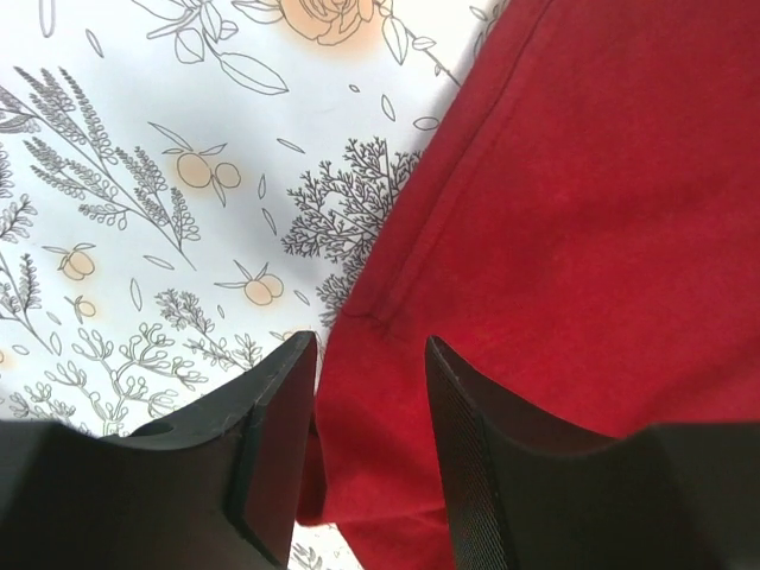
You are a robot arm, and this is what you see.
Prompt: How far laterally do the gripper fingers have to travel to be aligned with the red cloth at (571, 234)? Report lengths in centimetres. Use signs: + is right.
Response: +6.5

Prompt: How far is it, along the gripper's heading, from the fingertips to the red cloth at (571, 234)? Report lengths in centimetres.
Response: 2.5

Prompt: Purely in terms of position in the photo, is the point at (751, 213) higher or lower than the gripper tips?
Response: higher

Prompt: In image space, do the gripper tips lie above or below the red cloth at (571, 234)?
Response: below

